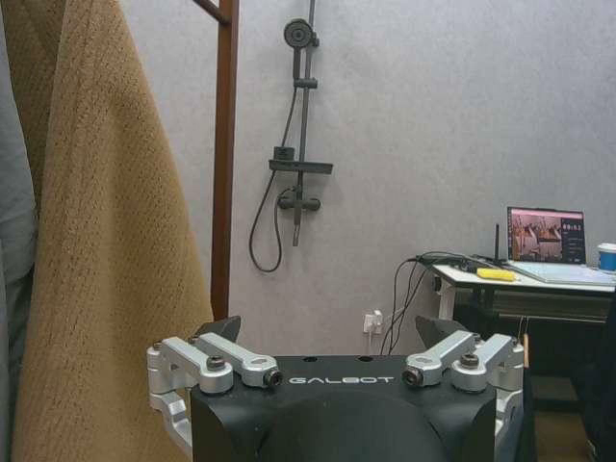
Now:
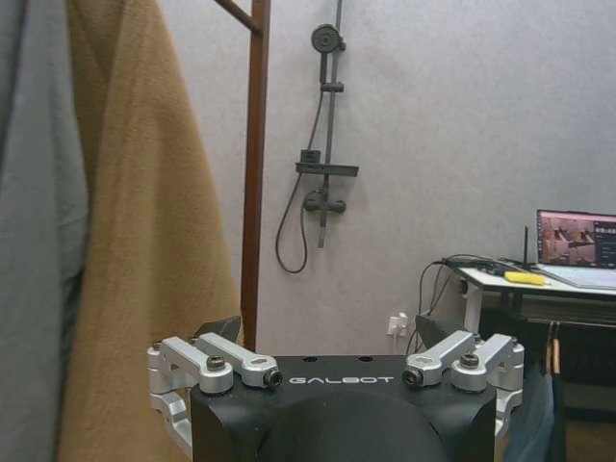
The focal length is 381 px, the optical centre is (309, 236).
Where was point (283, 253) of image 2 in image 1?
[257, 252]
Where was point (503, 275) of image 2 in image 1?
[476, 272]
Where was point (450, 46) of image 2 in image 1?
[423, 44]
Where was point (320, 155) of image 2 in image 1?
[293, 152]
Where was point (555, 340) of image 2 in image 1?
[525, 334]
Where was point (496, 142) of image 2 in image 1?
[468, 141]
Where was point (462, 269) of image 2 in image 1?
[435, 267]
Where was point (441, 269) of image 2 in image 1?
[415, 266]
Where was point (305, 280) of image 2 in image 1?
[280, 279]
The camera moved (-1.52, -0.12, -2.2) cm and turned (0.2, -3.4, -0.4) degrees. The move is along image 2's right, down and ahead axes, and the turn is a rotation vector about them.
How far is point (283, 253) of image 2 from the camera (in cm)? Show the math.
Same point in image 1: (257, 252)
Lens distortion: small
With the camera's turn undone = (257, 252) rotated by (-0.2, 3.4, 0.4) degrees = (280, 253)
Disparity in x = 280 - 283 = -3 px, too small to triangulate
Estimated depth ≈ 184.6 cm
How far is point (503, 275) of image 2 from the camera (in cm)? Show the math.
Same point in image 1: (476, 272)
Lens distortion: small
With the camera's turn undone = (476, 272) rotated by (-0.2, 3.4, 0.4) degrees = (503, 276)
Disparity in y = 276 - 275 = 1 px, too small to triangulate
Estimated depth ≈ 139.6 cm
